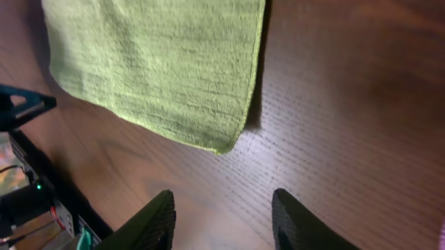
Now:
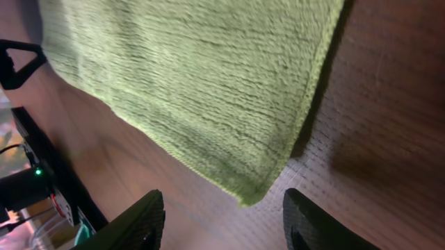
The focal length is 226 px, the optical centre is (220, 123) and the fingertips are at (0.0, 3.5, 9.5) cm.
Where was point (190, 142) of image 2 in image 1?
[180, 125]
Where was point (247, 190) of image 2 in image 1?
[220, 146]
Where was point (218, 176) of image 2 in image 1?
[201, 142]
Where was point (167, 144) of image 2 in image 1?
[162, 130]
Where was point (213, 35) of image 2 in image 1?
[190, 45]
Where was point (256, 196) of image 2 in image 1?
[227, 148]
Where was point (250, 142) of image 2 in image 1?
[221, 116]
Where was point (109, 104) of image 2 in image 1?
[111, 109]
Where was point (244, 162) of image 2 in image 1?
[218, 130]
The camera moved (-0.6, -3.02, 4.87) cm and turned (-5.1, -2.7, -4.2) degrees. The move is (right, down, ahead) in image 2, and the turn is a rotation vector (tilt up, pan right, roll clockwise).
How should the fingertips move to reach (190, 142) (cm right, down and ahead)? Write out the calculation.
In image 1: (180, 125)
Lens distortion: small
Without the rotation = (180, 125) rotated by (5.1, 2.7, 4.2) degrees = (191, 102)
Parallax in y = 102 − 142 = -40 px
Pixels from centre = 102 − 123 = -21 px
Depth = (focal length × move down − pixels from centre × move ahead) / parallax = (226 × (-3.02) − (-21) × 4.87) / (-40) = (-682.52 − (-102.27)) / (-40) = -580.25 / (-40) = 14.5 cm
Right of the camera = (x − centre x) × depth / focal length = (190 − 220) × 14.5 / 226 = -1.9 cm
Down from the camera = (y − centre y) × depth / focal length = (142 − 123) × 14.5 / 226 = 1.2 cm
From the fingertips = (right, down, depth) − fingertips = (-1.9, 1.2, 14.5) − (0.0, 3.5, 9.5) = (-1.9, -2.3, 5.0) cm
Between the fingers? no
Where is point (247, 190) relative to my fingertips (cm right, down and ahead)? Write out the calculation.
In image 1: (220, 146)
Lens distortion: small
Without the rotation = (220, 146) rotated by (5.1, 2.7, 4.2) degrees = (230, 126)
Parallax in y = 126 − 190 = -64 px
Pixels from centre = 126 − 123 = 3 px
Depth = (focal length × move down − pixels from centre × move ahead) / parallax = (226 × (-3.02) − 3 × 4.87) / (-64) = (-682.52 − 14.61) / (-64) = -697.13 / (-64) = 10.9 cm
Right of the camera = (x − centre x) × depth / focal length = (247 − 220) × 10.9 / 226 = 1.3 cm
Down from the camera = (y − centre y) × depth / focal length = (190 − 123) × 10.9 / 226 = 3.2 cm
From the fingertips = (right, down, depth) − fingertips = (1.3, 3.2, 10.9) − (0.0, 3.5, 9.5) = (1.3, -0.3, 1.4) cm
Between the fingers? maybe
